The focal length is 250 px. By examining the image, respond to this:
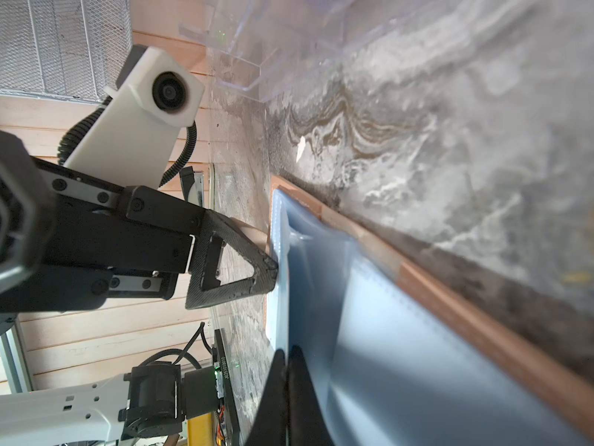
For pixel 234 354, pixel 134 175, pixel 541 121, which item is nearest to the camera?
pixel 541 121

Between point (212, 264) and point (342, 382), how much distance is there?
0.12m

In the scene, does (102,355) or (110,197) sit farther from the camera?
(102,355)

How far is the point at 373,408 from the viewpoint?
0.07 meters

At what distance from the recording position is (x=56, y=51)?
0.38 m

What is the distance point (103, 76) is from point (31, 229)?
1.667 feet

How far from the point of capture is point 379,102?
0.241 feet

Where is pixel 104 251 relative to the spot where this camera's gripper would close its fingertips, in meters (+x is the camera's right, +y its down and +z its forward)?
(-0.102, -0.034, 0.040)

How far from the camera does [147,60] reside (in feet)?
0.43

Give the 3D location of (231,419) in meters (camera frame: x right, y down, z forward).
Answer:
(-0.093, 0.257, 0.349)

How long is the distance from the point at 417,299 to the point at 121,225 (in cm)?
15.4

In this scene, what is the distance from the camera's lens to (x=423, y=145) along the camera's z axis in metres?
0.06

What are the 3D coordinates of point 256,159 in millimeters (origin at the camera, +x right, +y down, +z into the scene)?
(-32, -46, 192)

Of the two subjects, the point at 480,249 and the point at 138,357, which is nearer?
the point at 480,249

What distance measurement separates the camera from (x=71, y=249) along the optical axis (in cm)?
12.3

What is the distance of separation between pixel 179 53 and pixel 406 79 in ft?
2.03

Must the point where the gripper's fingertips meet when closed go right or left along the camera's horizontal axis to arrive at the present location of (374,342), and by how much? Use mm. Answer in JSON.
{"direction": "right", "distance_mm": 28}

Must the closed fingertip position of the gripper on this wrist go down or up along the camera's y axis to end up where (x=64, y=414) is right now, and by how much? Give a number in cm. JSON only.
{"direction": "down", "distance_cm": 17.4}

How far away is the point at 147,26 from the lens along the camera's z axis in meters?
0.49

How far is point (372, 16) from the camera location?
74mm

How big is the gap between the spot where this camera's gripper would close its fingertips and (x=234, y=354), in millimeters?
280

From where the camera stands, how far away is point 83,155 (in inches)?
5.30

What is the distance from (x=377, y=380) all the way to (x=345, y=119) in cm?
7.9

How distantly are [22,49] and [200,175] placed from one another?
32.0 centimetres

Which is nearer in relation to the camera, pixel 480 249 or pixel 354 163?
pixel 480 249

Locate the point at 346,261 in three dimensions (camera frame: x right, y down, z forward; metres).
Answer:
(0.016, 0.012, 0.083)

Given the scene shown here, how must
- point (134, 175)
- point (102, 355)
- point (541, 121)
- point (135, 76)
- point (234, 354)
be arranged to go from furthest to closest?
point (102, 355) → point (234, 354) → point (134, 175) → point (135, 76) → point (541, 121)
